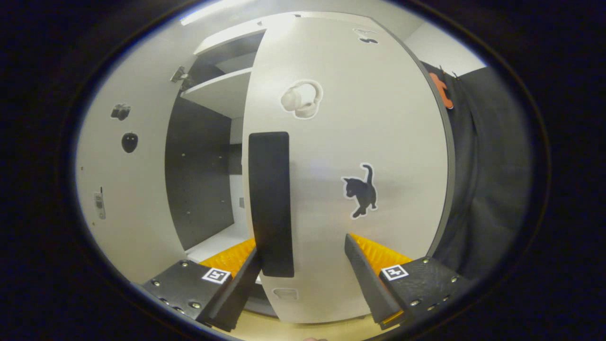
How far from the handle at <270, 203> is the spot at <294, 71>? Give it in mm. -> 160 millimeters
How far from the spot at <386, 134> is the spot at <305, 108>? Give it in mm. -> 88 millimeters
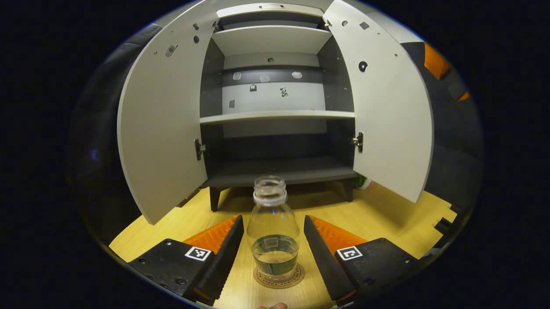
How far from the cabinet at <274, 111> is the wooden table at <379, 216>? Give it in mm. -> 485 millimeters
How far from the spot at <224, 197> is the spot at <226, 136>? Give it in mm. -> 303 millimeters
